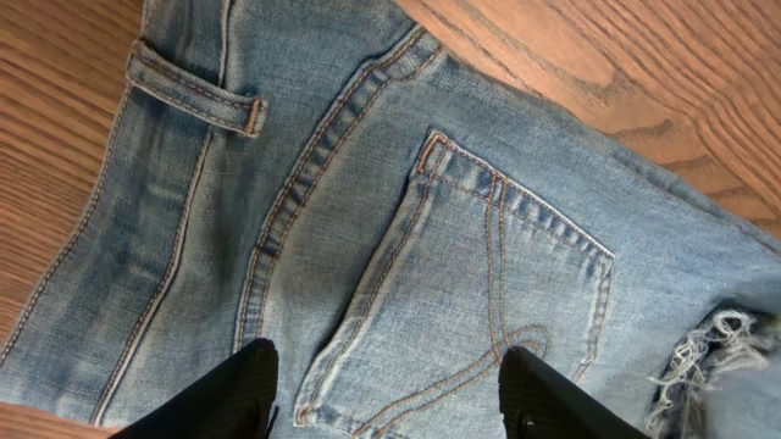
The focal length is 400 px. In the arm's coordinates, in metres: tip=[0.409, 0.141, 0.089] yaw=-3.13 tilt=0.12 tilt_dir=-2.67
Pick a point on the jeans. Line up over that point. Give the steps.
Jeans: at (356, 206)
Going straight down, the gripper lands at: (373, 259)
Error right in the picture ~ -0.005 m
Error up in the picture ~ 0.019 m
Picture right, in the arm's axes = (cos(yaw), sin(yaw)) = (cos(-3.13), sin(-3.13)) = (-1.000, -0.012)
Picture up, in the arm's axes = (-sin(yaw), cos(yaw)) = (0.012, -1.000)
Move = error right * picture right + error up * picture up = -0.005 * (-1.000, -0.012) + 0.019 * (0.012, -1.000) = (0.005, -0.019) m
Goal = tip + move = (0.409, 0.141) + (0.005, -0.019) = (0.414, 0.122) m
Distance to move = sqrt(0.005**2 + (-0.019)**2) = 0.01965 m
Lined up already (within 0.02 m)? 0.01965 < 0.02, so yes
